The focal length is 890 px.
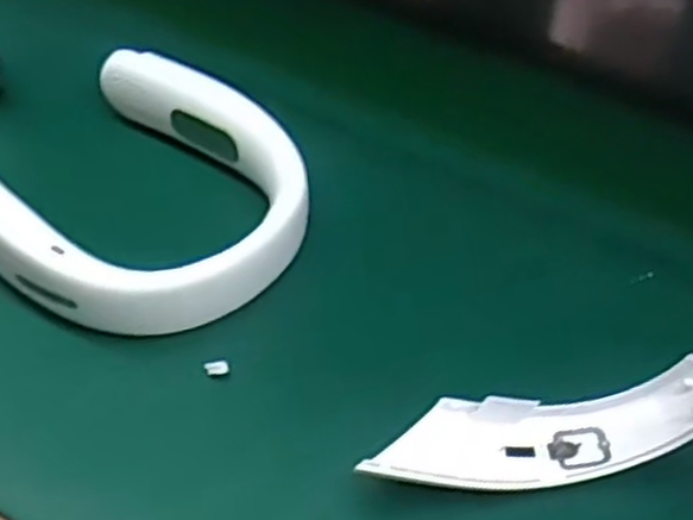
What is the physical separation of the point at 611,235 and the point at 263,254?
249 mm

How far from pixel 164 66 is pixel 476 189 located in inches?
9.26

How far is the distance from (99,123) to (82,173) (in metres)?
0.039

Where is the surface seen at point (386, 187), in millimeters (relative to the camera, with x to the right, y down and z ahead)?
(30, -53, 654)

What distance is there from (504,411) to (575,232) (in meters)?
0.201

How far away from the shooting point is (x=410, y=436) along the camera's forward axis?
0.449 metres

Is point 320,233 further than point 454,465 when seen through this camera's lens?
Yes

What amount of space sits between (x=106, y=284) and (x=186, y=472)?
0.116m

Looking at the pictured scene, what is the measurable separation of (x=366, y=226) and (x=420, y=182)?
0.177 ft

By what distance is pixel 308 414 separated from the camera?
0.549 metres

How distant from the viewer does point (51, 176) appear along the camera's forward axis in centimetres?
67.0

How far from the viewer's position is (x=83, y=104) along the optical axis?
0.672m

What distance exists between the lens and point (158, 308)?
20.21 inches

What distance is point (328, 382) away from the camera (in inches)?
22.39

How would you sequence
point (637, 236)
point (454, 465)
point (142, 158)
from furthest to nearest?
1. point (142, 158)
2. point (637, 236)
3. point (454, 465)

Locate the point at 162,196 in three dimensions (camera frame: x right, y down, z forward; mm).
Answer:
(-138, -47, 680)

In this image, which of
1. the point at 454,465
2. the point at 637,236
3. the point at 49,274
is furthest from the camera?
the point at 637,236

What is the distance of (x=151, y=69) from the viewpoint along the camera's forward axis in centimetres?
61.3

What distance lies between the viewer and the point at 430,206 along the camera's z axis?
651 mm

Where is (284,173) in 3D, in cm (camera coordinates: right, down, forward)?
(-3.8, -5.4, 55.4)

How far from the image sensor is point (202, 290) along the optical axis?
522 mm

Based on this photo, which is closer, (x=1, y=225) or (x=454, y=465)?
(x=454, y=465)

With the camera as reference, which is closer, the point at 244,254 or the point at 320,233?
the point at 244,254
